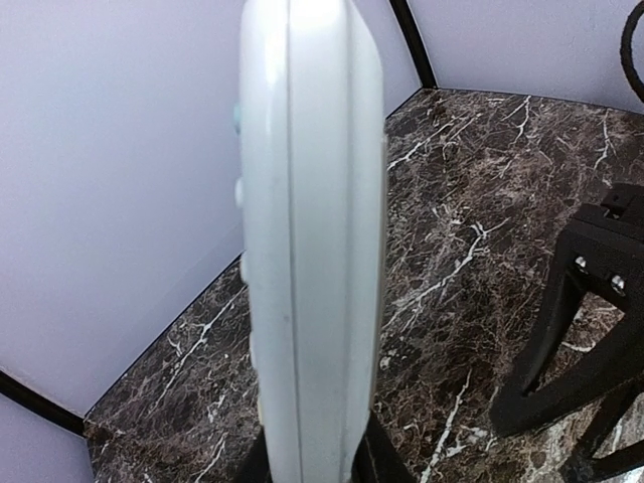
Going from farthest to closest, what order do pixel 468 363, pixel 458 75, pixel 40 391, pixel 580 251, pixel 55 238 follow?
1. pixel 458 75
2. pixel 40 391
3. pixel 55 238
4. pixel 468 363
5. pixel 580 251

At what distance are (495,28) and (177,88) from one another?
676 mm

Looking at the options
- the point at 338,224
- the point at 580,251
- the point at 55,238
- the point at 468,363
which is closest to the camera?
the point at 338,224

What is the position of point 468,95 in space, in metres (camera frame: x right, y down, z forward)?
(0.352, -0.337, 0.684)

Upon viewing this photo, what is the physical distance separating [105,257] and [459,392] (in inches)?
22.60

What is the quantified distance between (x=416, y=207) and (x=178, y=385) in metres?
0.468

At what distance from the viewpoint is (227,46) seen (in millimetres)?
542

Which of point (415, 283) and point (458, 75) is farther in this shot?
point (458, 75)

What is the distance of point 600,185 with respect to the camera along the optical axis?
1.208 ft

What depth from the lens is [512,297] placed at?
0.346 metres

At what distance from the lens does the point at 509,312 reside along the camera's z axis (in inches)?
13.25

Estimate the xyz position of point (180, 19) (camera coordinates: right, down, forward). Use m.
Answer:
(-0.228, -0.383, 0.476)

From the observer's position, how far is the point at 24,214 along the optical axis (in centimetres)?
42.4

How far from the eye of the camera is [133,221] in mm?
546

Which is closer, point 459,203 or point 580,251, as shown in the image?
point 580,251

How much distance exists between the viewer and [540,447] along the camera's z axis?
227mm

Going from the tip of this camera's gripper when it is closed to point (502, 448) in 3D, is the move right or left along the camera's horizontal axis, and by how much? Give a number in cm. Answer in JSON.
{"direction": "right", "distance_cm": 17.1}

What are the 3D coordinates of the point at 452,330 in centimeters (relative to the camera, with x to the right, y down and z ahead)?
(15.5, 9.8, 35.8)

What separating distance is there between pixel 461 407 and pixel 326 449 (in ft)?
1.007

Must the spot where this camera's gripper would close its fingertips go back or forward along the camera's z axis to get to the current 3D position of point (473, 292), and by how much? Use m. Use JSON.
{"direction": "forward", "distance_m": 0.284}

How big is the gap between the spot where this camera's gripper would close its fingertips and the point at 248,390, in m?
0.376

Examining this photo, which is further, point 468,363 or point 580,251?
point 468,363

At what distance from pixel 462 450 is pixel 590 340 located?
317mm

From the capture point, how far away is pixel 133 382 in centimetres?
54.1

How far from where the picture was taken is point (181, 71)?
20.18 inches

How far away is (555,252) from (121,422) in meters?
0.647

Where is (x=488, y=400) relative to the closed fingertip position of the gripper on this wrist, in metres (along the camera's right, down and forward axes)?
(0.169, 0.101, 0.193)
